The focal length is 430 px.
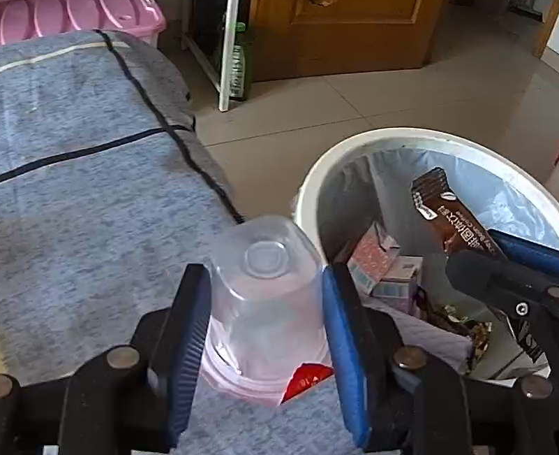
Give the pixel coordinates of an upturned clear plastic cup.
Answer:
(264, 299)

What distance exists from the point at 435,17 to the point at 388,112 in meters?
0.472

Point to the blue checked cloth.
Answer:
[47, 173]

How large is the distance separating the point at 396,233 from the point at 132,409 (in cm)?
35.1

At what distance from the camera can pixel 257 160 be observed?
42.10 inches

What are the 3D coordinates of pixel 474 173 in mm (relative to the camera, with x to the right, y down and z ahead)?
(176, -44, 358)

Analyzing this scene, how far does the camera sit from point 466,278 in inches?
6.04

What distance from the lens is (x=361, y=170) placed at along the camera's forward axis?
13.57 inches

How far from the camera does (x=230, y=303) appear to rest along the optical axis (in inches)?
4.71

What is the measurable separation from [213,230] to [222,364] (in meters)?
0.131

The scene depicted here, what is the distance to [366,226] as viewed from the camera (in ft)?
1.234

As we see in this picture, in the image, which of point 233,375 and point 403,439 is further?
point 233,375

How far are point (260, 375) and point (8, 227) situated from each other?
190 millimetres

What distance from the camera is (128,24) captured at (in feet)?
2.678

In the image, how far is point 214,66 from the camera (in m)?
1.205

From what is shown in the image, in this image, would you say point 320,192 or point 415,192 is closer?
point 415,192

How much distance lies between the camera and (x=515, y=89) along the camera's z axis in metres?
1.664

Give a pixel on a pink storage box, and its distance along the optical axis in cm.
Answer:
(61, 19), 79.6 cm

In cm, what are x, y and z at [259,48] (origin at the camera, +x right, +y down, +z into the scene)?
(-5.9, -53.1, 120.7)
